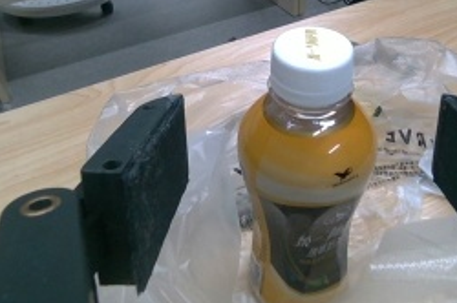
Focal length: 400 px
1. Estimate the true distance between the bottle near x=308, y=139 and the white cap near x=309, y=79.
25 mm
2. Please work out how wide the white cap is.
28 mm
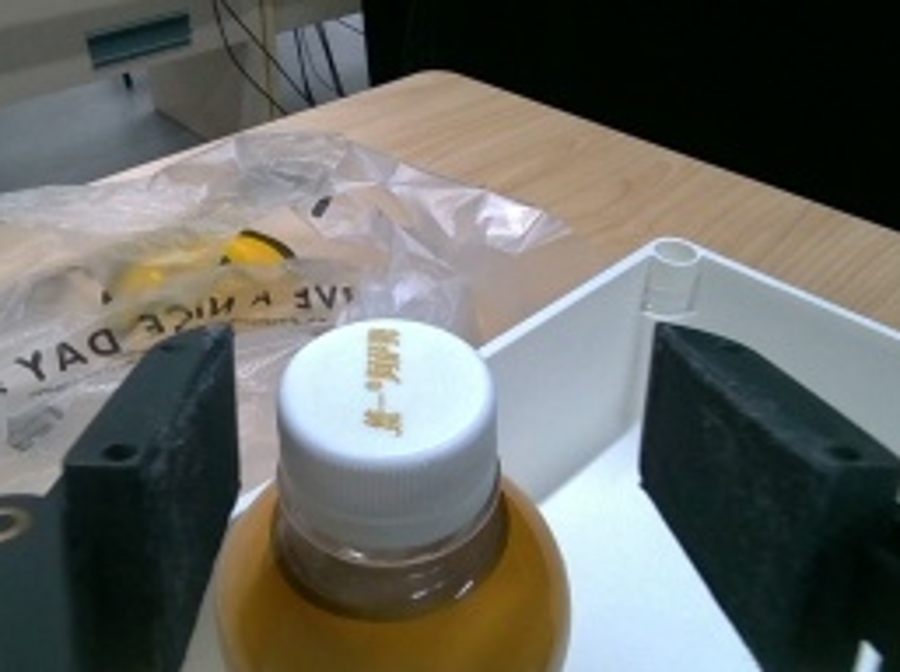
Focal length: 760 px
3. Estimate the true distance between the bottle near x=393, y=614 and the white cap near x=390, y=453.
29 mm
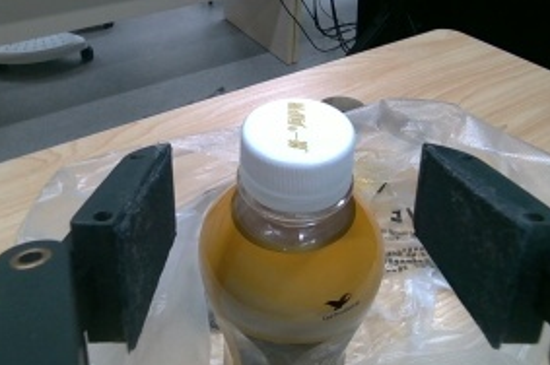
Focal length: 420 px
4. Estimate the true distance between the bottle near x=292, y=261 and the white cap near x=298, y=132.
35 mm
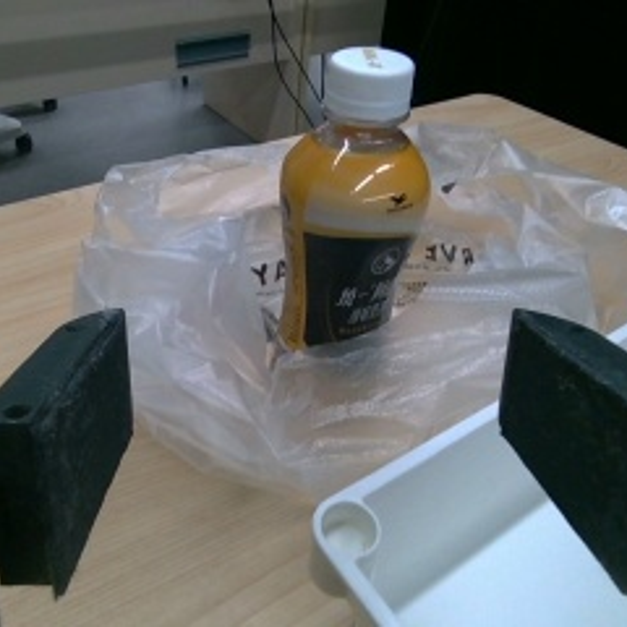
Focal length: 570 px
5. Estimate the true distance between the white cap near x=369, y=71 and the bottle near x=353, y=176.
35 mm
